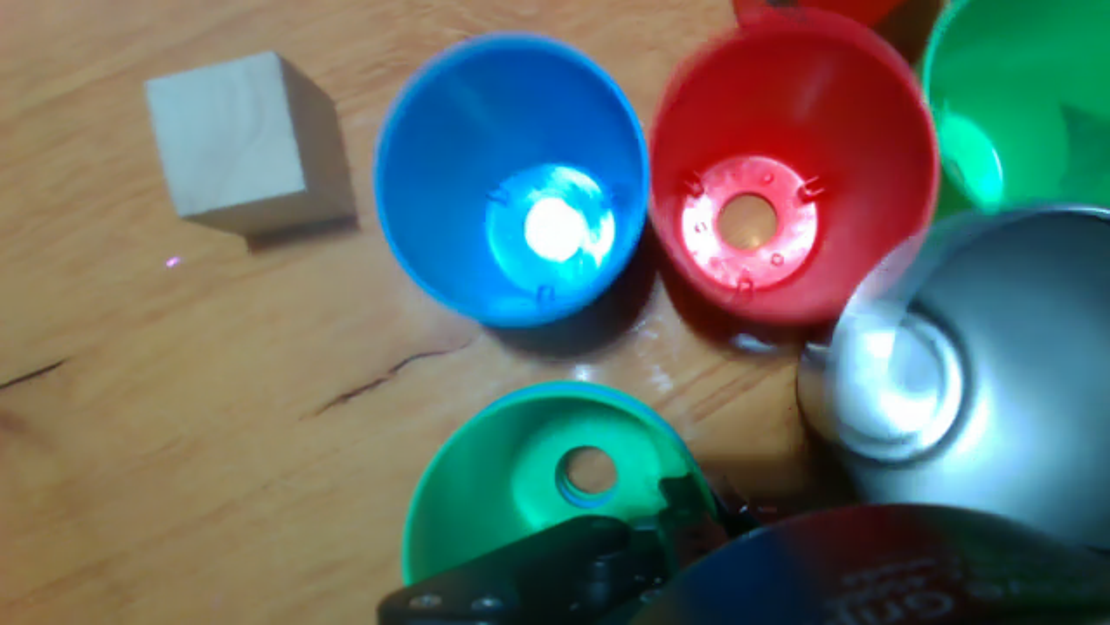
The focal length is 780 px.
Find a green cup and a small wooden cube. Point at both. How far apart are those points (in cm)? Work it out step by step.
Green cup: pixel (1015, 70), depth ≈ 26.6 cm
Small wooden cube: pixel (245, 118), depth ≈ 26.4 cm
Offset in the image plane ≈ 26.0 cm
Depth offset = 26.6 - 26.4 = 0.2 cm
Straight-line distance = √(offset in the image plane² + depth offset²) = √(26.0² + 0.2²) = 26.0 cm
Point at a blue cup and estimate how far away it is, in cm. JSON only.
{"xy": [510, 167], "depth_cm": 29.8}
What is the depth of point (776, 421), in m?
0.302
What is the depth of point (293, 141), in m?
0.263
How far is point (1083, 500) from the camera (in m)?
0.217
